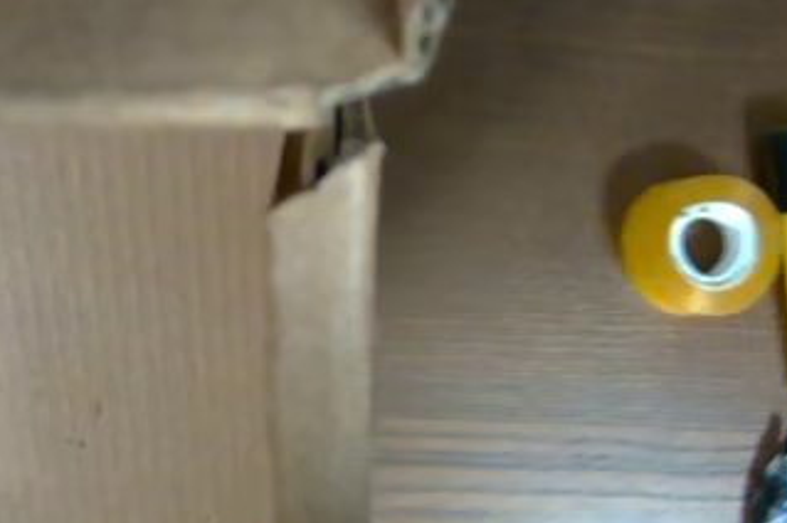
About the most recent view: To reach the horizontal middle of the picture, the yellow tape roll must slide left.
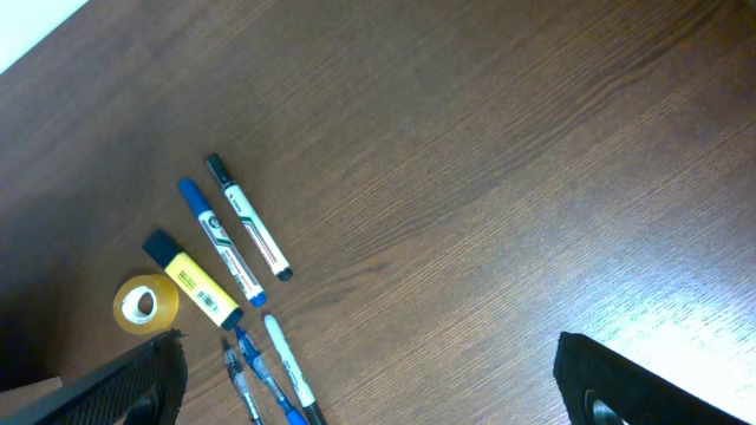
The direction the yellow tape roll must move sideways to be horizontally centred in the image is right.
